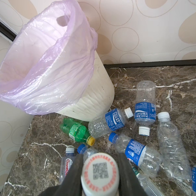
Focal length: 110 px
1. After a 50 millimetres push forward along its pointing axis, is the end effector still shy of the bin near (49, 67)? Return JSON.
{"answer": true}
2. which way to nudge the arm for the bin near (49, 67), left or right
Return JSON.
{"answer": "left"}
